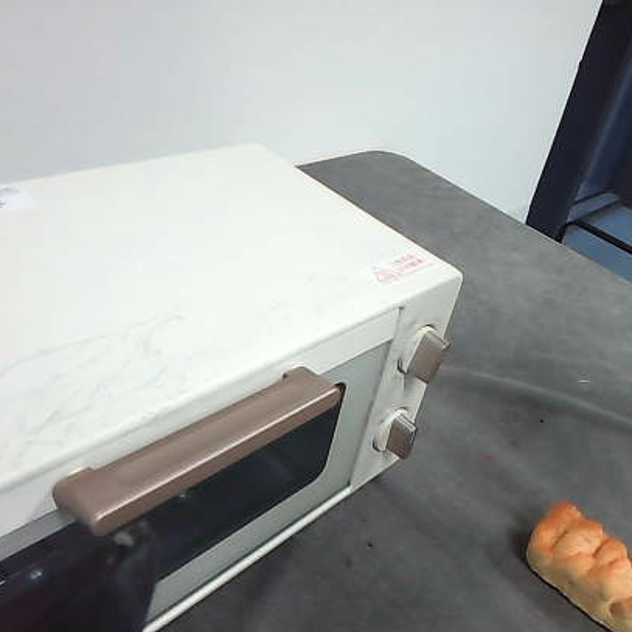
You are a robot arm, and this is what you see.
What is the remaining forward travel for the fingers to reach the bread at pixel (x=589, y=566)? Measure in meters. I'd say 0.330m.
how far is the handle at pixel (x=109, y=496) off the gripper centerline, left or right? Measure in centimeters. It's 11.5cm to the left.
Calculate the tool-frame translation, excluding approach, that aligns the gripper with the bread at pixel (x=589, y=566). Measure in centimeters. Move 13.5cm to the right and 24.2cm down.
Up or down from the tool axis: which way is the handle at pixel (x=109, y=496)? It's down in the gripper's frame.
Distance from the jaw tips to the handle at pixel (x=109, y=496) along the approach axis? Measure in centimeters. It's 13.5cm.
